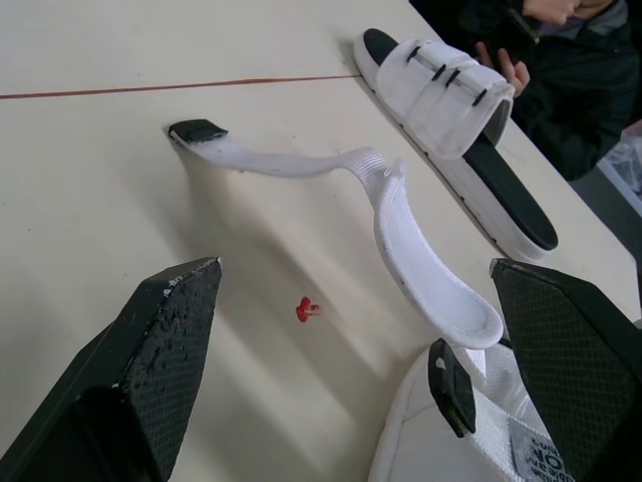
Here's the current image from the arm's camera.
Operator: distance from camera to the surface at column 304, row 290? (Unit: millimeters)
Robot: 187
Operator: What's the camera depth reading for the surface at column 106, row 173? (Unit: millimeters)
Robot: 160
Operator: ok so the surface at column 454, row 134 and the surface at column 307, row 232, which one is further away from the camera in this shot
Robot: surface at column 454, row 134
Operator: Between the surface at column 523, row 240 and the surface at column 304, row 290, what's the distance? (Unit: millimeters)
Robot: 244
